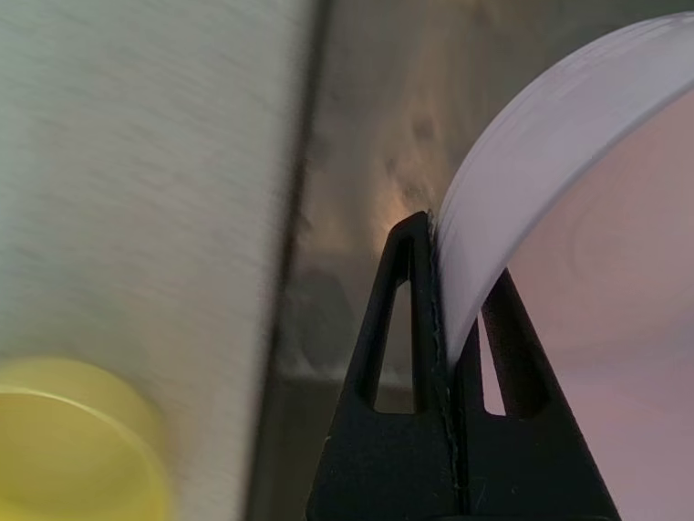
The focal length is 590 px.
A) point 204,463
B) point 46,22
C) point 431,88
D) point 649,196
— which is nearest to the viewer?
point 649,196

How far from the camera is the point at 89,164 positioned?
0.235 m

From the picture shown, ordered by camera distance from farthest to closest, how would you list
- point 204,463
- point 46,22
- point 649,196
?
point 204,463
point 46,22
point 649,196

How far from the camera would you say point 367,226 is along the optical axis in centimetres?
45.5

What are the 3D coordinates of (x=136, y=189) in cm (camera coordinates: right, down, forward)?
(-8.4, -2.8, 24.1)

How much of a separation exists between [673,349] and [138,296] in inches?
8.13

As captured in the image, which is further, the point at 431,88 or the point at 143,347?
the point at 431,88

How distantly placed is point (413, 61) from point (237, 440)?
0.280m

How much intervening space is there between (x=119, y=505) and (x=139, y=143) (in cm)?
16.8

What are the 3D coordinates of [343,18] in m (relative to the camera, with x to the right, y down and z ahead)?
(-0.002, -0.167, 0.409)

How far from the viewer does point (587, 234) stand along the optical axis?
16.1 centimetres

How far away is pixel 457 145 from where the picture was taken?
0.444 m

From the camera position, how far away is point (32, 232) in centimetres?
24.2

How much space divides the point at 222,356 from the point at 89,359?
0.058 m

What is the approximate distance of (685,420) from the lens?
17.2 centimetres

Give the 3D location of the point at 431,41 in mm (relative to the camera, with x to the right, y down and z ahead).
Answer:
(61, -155, 416)

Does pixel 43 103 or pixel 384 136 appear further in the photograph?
pixel 384 136

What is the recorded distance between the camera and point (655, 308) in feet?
0.570

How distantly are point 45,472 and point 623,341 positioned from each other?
255mm

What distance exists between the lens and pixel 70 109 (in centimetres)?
22.7

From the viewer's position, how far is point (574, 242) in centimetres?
16.2

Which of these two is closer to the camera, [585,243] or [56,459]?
[585,243]

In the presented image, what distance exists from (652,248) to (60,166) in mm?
212
